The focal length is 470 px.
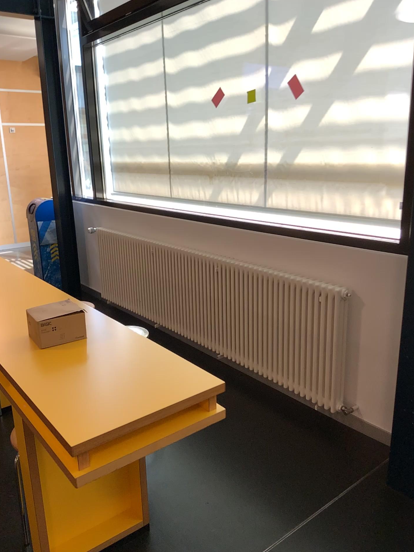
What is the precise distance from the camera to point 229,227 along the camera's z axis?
332 centimetres

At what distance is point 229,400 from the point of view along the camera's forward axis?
3.05 metres

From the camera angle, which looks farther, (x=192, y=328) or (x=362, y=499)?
(x=192, y=328)

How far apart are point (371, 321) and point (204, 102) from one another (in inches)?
77.6

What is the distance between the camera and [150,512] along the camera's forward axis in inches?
84.3

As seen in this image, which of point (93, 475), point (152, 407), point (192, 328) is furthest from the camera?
point (192, 328)

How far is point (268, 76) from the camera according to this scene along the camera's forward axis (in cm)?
292

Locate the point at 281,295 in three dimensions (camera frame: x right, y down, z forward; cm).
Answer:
(46, 12, 288)

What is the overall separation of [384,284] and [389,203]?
495 millimetres

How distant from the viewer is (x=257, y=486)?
228cm

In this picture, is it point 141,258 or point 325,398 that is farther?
point 141,258

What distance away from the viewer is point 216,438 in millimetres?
2678

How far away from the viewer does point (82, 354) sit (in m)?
1.65

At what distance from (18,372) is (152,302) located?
262cm

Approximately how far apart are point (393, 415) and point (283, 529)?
0.78 m

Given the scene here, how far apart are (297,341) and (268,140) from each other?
4.38 ft

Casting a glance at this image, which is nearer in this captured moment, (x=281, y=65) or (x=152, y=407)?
(x=152, y=407)

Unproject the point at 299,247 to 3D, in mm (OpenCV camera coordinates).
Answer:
(557, -173, 2819)

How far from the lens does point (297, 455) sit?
250cm

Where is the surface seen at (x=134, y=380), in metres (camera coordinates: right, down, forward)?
(-0.23, 0.33, 1.47)

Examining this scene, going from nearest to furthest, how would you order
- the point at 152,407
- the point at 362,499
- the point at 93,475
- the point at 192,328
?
the point at 152,407
the point at 93,475
the point at 362,499
the point at 192,328

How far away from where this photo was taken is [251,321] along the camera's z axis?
10.3 feet

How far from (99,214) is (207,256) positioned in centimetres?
171
